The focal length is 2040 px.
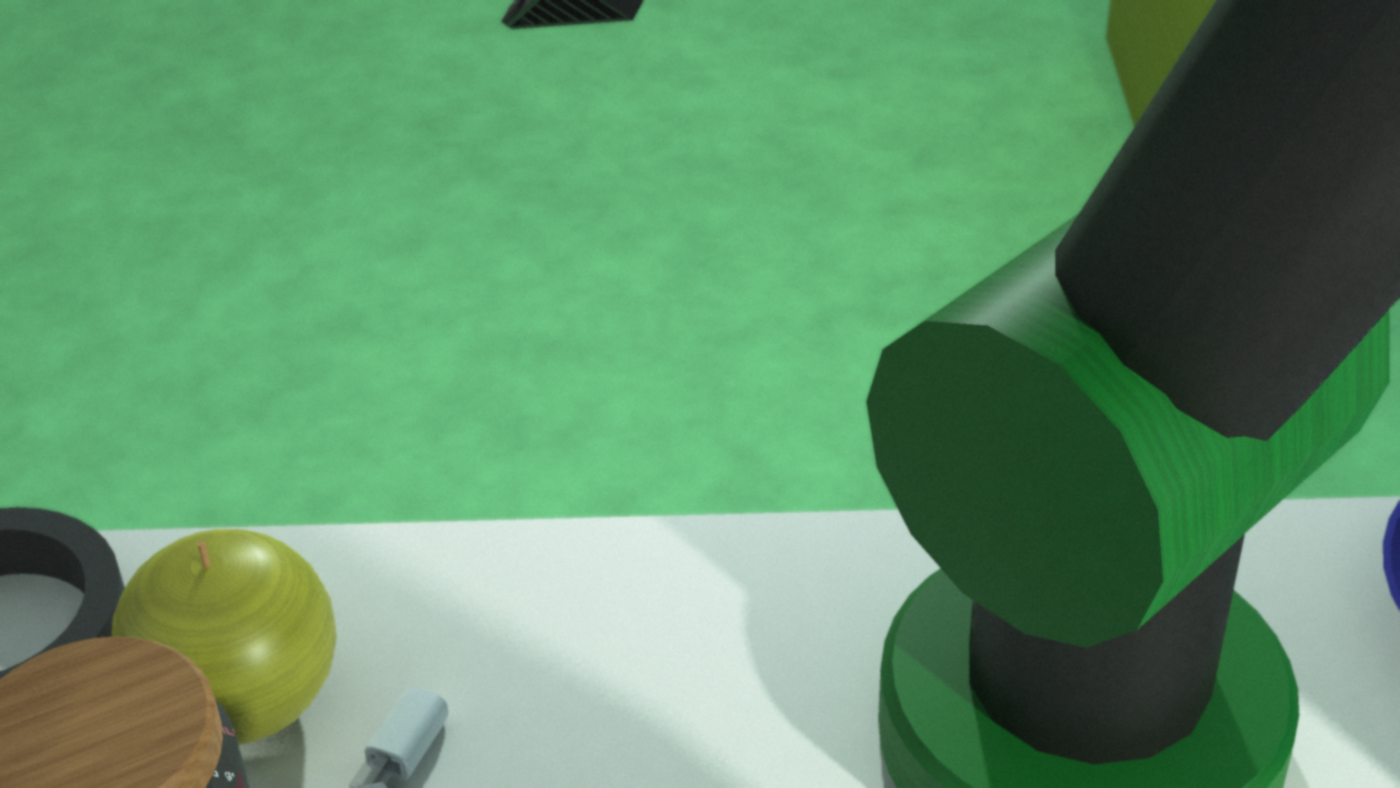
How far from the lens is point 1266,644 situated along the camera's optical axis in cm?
70.1

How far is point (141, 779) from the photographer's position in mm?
556

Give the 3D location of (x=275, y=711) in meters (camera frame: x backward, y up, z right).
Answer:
(-0.694, -0.108, -0.144)

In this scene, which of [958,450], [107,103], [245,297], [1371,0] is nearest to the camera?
[1371,0]

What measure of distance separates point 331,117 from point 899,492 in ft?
6.881

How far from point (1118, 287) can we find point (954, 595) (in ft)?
0.683

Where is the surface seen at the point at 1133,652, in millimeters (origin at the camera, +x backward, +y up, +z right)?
(-629, -80, 133)

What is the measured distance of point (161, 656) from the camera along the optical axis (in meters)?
0.590

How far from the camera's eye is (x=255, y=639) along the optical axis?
682 millimetres

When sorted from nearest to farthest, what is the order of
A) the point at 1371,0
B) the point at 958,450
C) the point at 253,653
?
the point at 1371,0
the point at 958,450
the point at 253,653

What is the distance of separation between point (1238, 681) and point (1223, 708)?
0.045ft

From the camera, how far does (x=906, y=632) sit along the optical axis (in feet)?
2.327

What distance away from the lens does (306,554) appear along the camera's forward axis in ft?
2.612

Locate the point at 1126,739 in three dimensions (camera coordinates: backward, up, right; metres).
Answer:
(-0.656, -0.111, 0.137)

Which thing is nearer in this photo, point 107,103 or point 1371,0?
point 1371,0

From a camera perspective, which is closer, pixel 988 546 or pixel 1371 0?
pixel 1371 0

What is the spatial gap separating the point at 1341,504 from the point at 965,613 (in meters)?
0.184

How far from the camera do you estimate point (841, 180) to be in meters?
2.477

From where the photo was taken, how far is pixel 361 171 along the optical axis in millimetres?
2519

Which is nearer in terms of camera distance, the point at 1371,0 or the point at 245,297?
the point at 1371,0

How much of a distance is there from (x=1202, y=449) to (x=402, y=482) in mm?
1594

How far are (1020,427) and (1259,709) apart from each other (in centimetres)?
17.6

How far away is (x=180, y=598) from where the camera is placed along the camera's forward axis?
0.684 m
